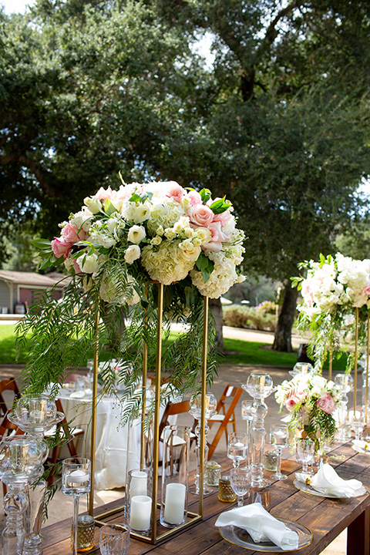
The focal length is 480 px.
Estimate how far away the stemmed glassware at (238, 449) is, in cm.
231.2
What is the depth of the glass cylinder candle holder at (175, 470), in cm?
183.2
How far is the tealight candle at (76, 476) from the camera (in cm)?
150.0
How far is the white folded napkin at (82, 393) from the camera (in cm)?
528.1
